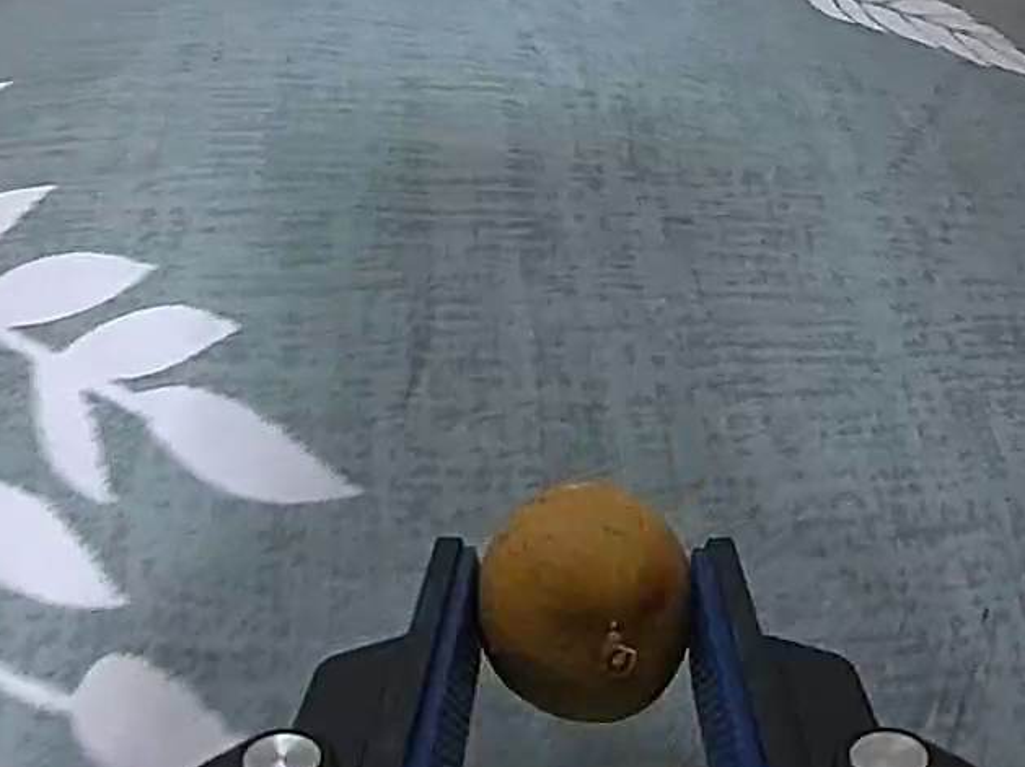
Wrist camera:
Q1. will need to grip the small brown round fruit, how wide is it
A1. approximately 0.024 meters

Q2. What's the camera depth reading for the worktop?
A2. approximately 0.203 meters

Q3. Give me the depth of the small brown round fruit.
A3. approximately 0.107 meters

